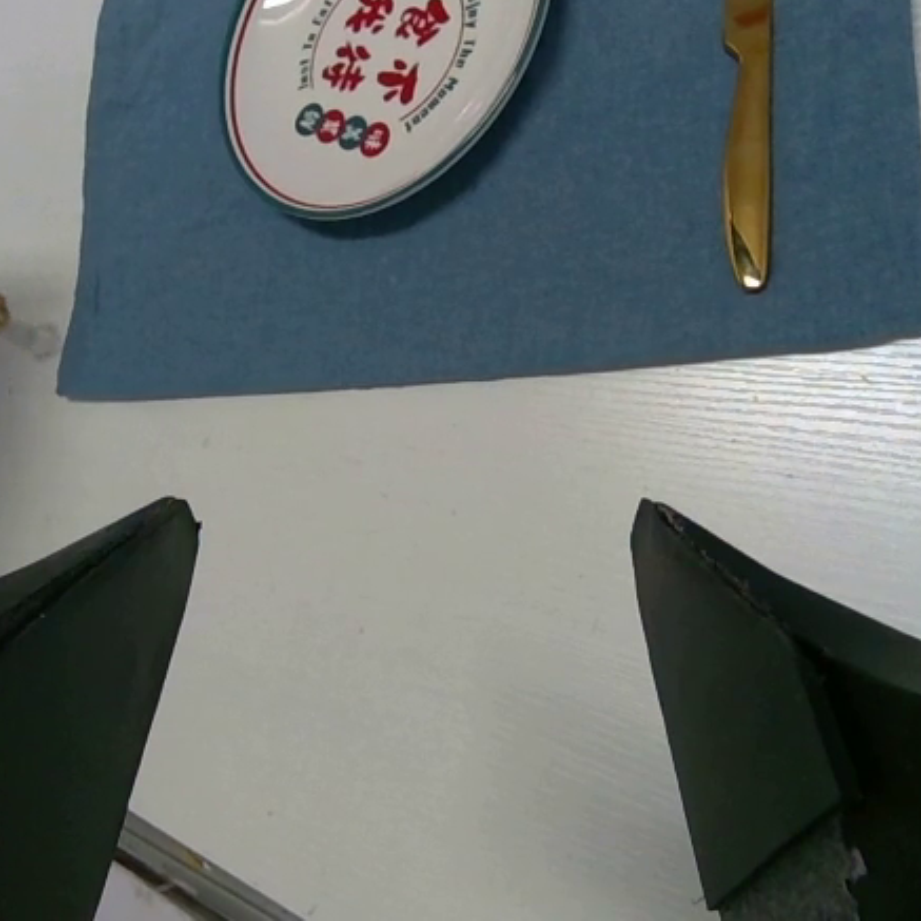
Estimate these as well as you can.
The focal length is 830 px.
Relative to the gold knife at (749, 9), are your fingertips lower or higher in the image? lower
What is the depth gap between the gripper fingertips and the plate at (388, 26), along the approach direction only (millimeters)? 343 millimeters
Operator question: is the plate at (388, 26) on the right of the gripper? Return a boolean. false
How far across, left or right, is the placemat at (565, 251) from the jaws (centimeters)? 5.5 centimeters right
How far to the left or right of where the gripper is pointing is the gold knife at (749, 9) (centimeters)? 12.4 centimeters right
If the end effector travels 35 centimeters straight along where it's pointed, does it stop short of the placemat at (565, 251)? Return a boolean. false
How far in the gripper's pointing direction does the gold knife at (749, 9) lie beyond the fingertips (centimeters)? 25.3 centimeters
